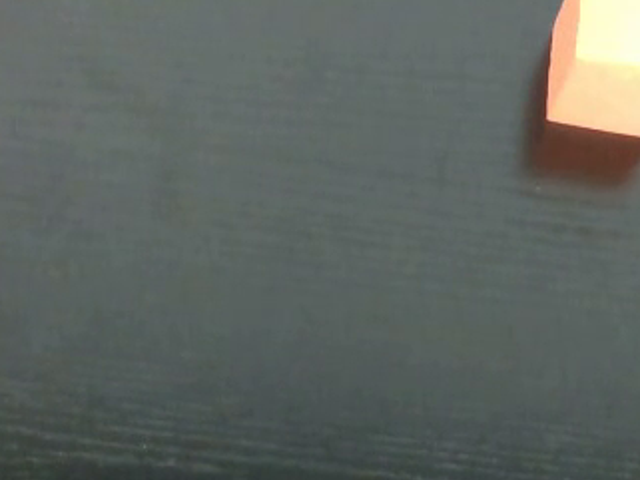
I want to know how far the surface at <323, 8> is from the surface at <341, 60>. Measure in cm. Round it. Number only.
2
Estimate the distance from the camera to the surface at <341, 60>. Measure in cm. Round it. Number only.
40
Depth estimate for the surface at <14, 265>, please. Measure in cm. Round it. Number only.
36
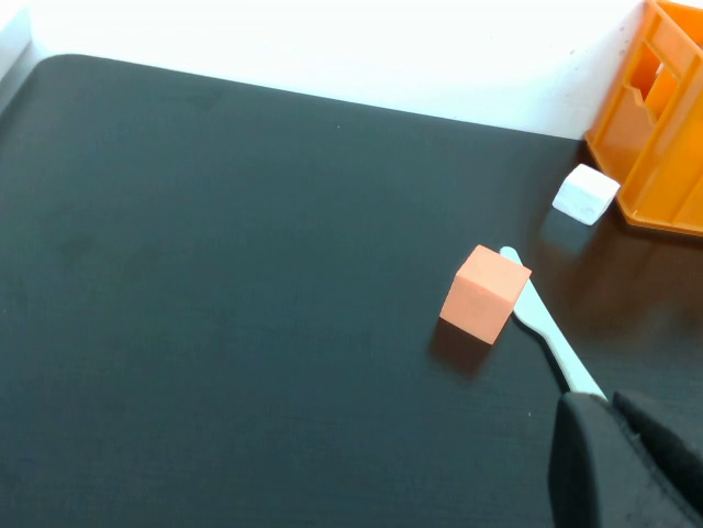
I want to know how far the surface at <272, 97> is from the surface at <669, 243>. Measure in cm. Round it. Number only.
36
Estimate the distance from the camera to the surface at <45, 415>. Measure in cm. Round it. Number only.
32
Depth estimate for the surface at <669, 243>, please. Measure in cm. Round it. Number only.
54
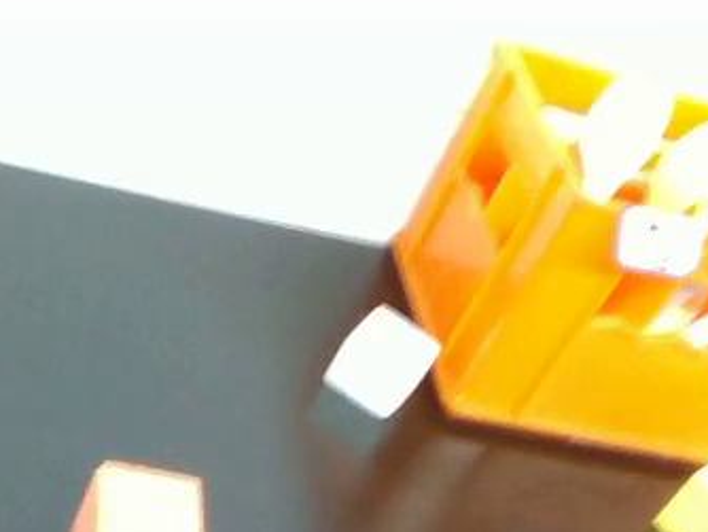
I want to know how far the surface at <596, 433> is from the surface at <372, 522>. Measure in cm. Round it. Number only.
15
Estimate the distance from the camera to the surface at <596, 433>. Measure in cm. Round it. Number only.
64
Depth estimate for the surface at <456, 505>, please. Measure in cm. Round it. Number only.
58
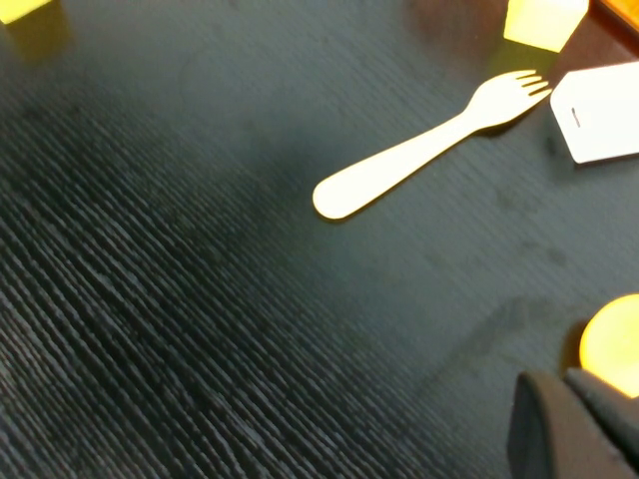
I want to know how far the surface at <220, 99> is from the surface at <307, 214>. Measure in cm. Round it. Number only.
8
Estimate the distance from the camera to the surface at <220, 99>. Measure in cm. Round it. Number only.
34
Depth estimate for the surface at <620, 52>, please. Measure in cm. Round it. Number only.
39
